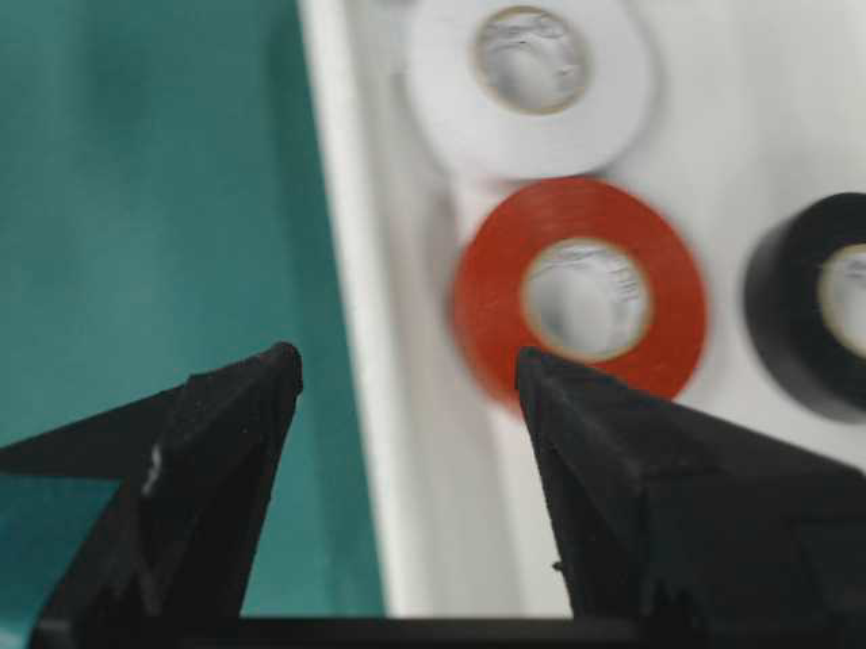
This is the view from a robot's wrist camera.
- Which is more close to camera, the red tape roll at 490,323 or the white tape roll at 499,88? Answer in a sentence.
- From the camera's viewpoint, the closer of the red tape roll at 490,323 and the white tape roll at 499,88 is the red tape roll.
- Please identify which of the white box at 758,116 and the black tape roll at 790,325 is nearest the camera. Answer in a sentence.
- For the white box at 758,116 versus the black tape roll at 790,325, closer to the camera is the black tape roll.
